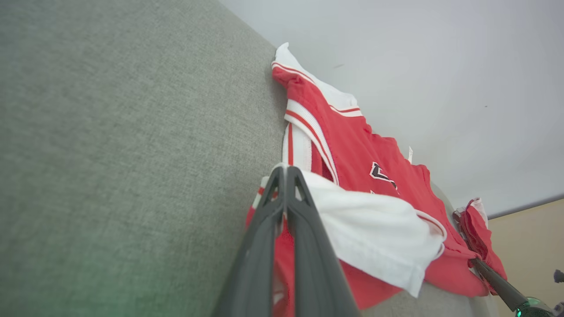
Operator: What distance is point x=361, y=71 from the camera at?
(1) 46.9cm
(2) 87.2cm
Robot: 1
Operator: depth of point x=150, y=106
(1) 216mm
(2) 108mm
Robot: 2
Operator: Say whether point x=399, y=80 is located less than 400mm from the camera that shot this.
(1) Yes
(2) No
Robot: 2
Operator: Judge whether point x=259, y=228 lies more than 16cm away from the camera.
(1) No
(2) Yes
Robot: 1
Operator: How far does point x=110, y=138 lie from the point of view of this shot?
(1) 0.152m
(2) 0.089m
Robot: 2
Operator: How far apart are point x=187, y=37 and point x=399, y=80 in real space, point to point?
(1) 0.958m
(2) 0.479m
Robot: 2
